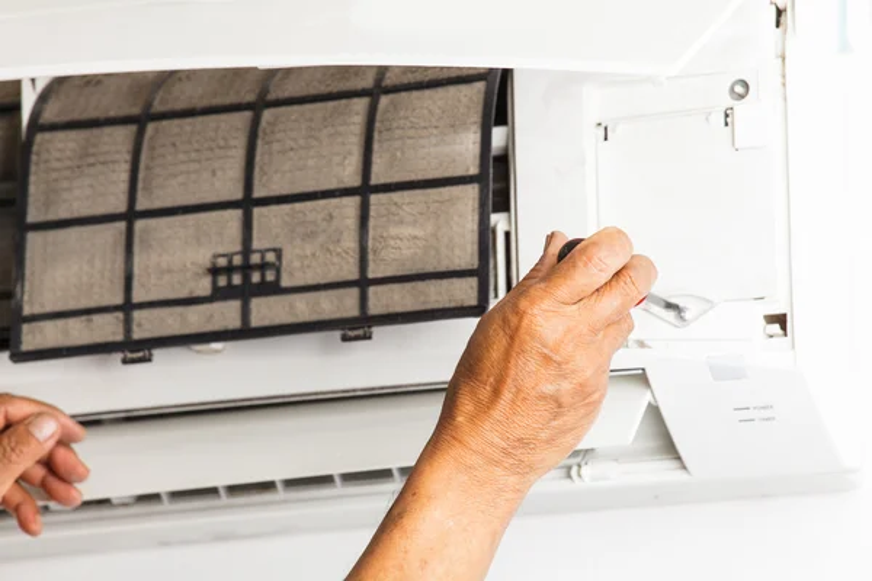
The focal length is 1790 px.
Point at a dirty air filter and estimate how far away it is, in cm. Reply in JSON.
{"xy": [252, 206], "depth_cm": 112.8}
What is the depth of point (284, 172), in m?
1.12
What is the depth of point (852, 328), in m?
1.08
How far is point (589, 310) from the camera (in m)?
0.90
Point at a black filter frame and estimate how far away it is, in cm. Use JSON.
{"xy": [246, 224], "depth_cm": 112.8}
